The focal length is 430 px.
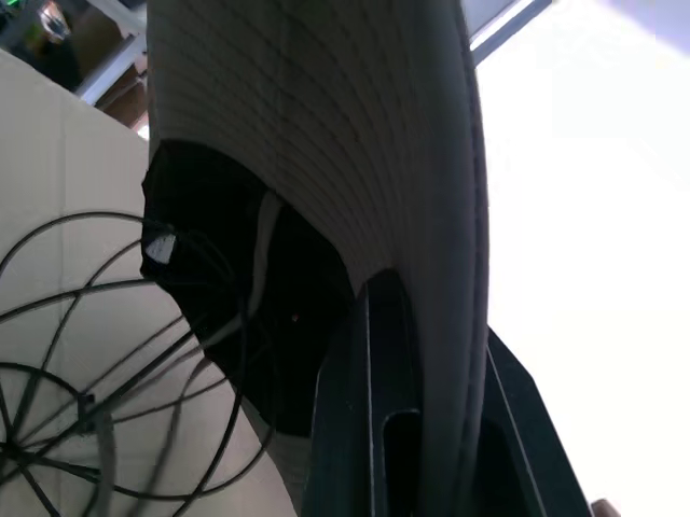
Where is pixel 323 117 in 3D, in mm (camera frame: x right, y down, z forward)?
(-4, -33, 99)

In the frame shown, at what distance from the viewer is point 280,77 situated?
0.104 m

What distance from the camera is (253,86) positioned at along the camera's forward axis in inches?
4.59

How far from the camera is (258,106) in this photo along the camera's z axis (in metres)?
0.121

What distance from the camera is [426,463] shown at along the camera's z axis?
61mm

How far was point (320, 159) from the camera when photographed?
4.30 inches

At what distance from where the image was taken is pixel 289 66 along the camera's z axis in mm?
99

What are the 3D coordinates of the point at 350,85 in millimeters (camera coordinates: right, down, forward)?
(2, -34, 83)

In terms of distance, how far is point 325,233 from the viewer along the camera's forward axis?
0.127 m

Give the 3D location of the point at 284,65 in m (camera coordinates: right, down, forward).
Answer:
(-0.013, -0.046, 0.100)

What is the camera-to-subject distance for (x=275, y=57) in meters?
0.101

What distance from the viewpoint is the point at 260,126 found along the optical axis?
0.414ft
